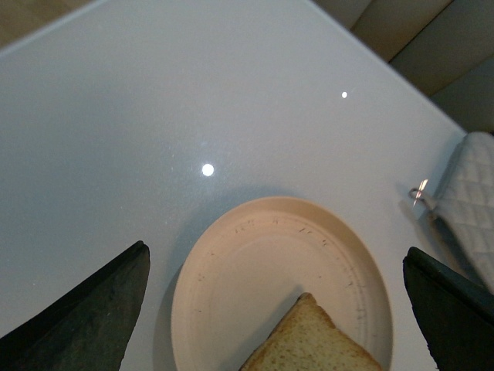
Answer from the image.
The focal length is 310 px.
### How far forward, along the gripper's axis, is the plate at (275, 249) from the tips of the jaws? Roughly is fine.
17 centimetres along the approach axis.

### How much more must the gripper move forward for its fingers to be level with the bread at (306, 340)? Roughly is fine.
The bread at (306, 340) is 9 centimetres ahead.

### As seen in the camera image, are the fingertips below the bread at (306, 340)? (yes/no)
No.

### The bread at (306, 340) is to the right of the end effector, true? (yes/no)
Yes

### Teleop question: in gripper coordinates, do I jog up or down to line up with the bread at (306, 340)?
It's down in the gripper's frame.

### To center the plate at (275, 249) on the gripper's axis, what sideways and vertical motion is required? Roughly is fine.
It's 2 centimetres to the right and 15 centimetres down in the gripper's frame.

